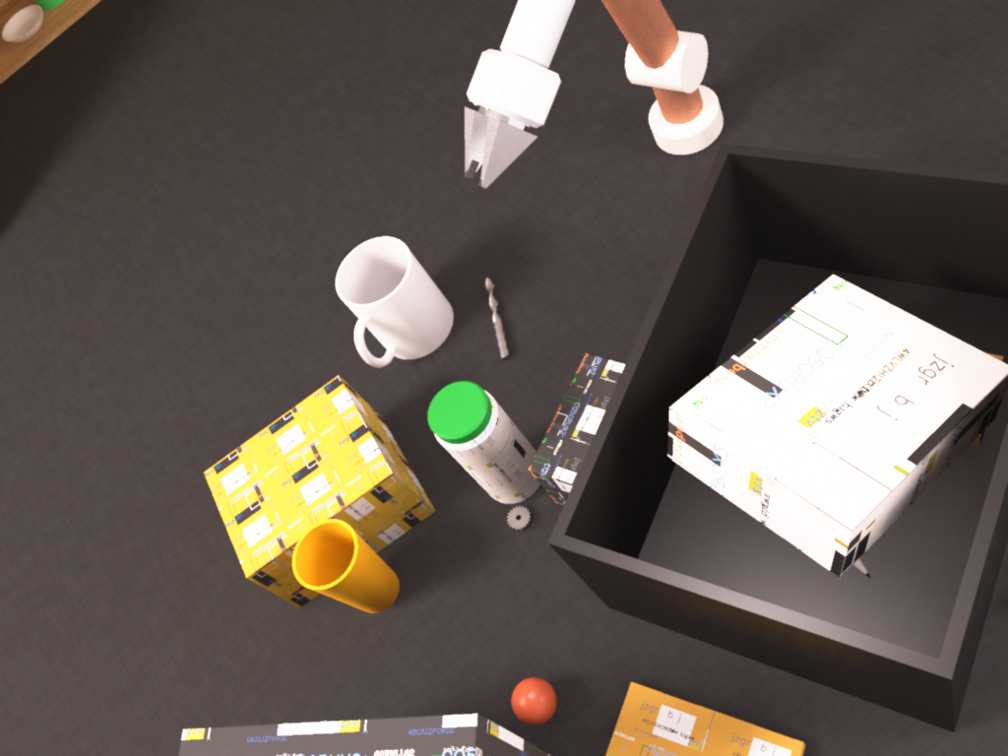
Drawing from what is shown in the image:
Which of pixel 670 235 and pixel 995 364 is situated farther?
pixel 670 235

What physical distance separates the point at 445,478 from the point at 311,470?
0.465 feet

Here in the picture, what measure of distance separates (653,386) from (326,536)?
1.132 feet

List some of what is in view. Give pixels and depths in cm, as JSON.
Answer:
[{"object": "jar", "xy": [483, 441], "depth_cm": 93.0}, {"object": "cup", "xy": [332, 559], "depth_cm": 101.8}]

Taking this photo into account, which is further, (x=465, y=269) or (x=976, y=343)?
(x=465, y=269)

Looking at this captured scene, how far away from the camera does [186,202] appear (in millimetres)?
1463

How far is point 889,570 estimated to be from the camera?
876 mm

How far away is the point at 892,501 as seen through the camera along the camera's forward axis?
760 millimetres

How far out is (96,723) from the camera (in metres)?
1.096

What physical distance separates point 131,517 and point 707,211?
2.457ft

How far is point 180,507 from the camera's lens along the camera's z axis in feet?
3.928

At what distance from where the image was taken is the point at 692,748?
0.857 meters

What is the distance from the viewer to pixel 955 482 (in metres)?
0.891

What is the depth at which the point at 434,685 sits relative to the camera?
0.978 metres

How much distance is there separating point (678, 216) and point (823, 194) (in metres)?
0.228

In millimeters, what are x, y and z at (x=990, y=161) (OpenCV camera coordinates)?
(481, -214, 1031)

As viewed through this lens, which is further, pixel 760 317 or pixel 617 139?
pixel 617 139

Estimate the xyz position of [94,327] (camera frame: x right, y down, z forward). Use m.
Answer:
(-0.553, -0.068, 1.406)
